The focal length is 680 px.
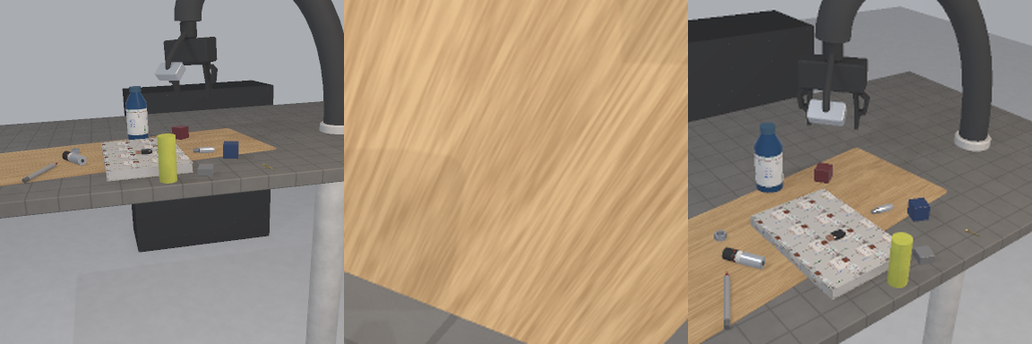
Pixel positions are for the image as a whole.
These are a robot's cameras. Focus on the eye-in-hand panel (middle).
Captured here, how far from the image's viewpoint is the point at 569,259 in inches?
8.79

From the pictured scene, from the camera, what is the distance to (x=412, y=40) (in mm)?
191

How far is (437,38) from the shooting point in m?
0.189

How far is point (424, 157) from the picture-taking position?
211mm

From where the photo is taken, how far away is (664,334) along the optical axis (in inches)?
9.27

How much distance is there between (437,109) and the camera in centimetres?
20.1
